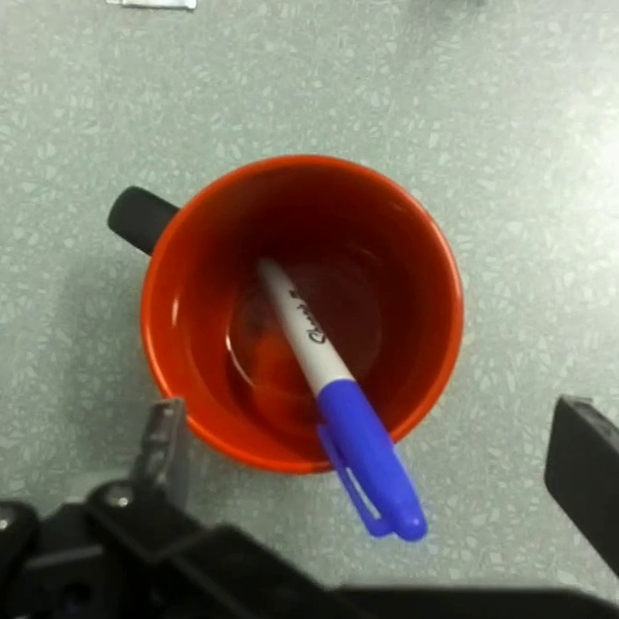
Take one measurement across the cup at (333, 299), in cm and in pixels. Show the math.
Actual size ~ 8.7 cm
Opposite edges: (145, 352), (455, 265)
Size in pixels = sqrt((455 - 145)**2 + (352 - 265)**2) = 322 px
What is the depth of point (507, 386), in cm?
26.1
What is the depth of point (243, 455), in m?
0.19
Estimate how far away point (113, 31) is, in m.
0.29
